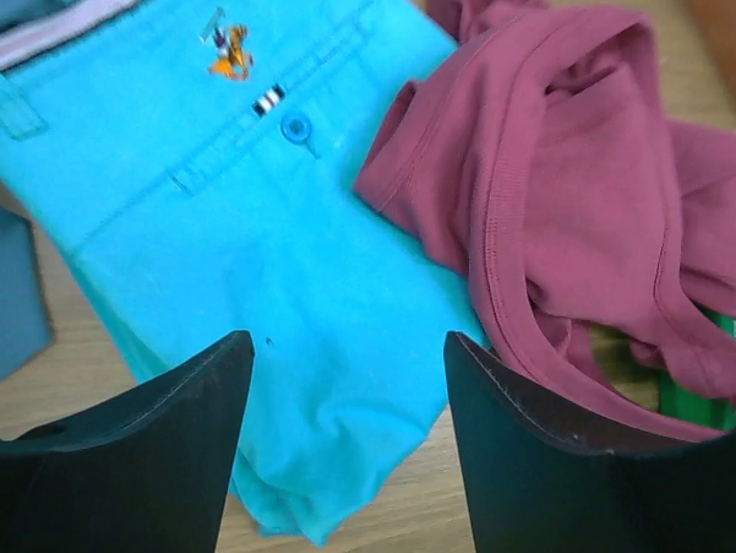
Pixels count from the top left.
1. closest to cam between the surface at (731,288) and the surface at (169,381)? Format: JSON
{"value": "surface at (169,381)"}
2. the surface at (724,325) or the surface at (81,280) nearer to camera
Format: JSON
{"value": "surface at (81,280)"}
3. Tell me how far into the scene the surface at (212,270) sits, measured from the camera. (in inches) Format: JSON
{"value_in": 9.2}
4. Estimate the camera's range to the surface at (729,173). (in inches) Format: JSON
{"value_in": 11.2}
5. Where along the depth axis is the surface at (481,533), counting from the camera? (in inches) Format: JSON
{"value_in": 4.1}
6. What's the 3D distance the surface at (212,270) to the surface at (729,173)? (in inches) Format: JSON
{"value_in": 11.9}
